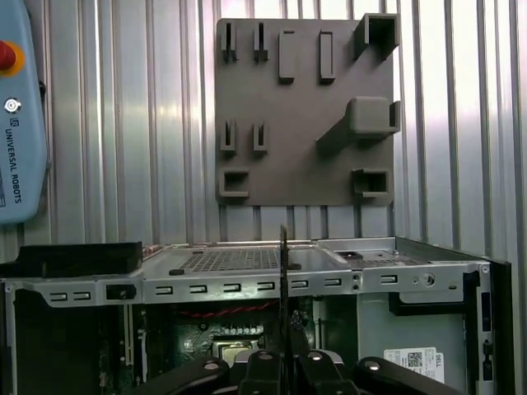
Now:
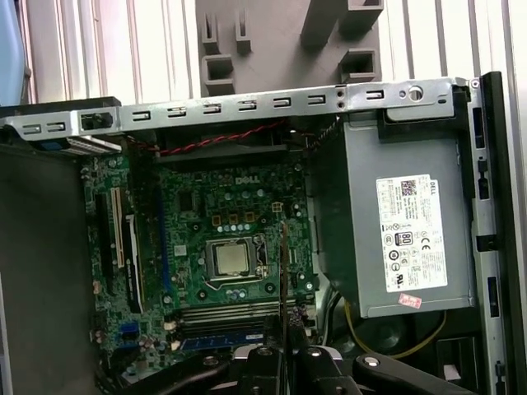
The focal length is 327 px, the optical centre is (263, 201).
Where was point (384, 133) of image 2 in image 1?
[395, 309]
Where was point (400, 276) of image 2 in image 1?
out of view
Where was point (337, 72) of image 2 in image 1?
[350, 180]
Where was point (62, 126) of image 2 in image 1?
[88, 295]
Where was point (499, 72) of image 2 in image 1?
[509, 264]
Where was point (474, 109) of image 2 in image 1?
[483, 294]
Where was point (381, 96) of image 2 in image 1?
[395, 281]
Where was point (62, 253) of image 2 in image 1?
[73, 357]
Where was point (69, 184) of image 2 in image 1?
hidden
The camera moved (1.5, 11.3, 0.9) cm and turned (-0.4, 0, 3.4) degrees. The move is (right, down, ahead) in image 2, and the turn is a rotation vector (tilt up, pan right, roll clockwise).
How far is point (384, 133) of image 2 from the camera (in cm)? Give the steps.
Same point in image 1: (395, 309)
Lens distortion: small
Corrected for the turn = (395, 309) rotated by (0.4, 0, -3.4) degrees = (401, 298)
Parallax in y = 298 - 133 = 165 px
Pixels from centre = 298 - 201 = 97 px
Depth = (focal length * move down - pixels from centre * move ahead) / parallax = (327 * 11.3 - 97 * 0.9) / 165 = (3695.1 - 87.3) / 165 = 3607.8 / 165 = 21.9 cm
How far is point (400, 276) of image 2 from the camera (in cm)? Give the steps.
Same point in image 1: out of view, so can't triangulate
Estimated depth ≈ 22.2 cm
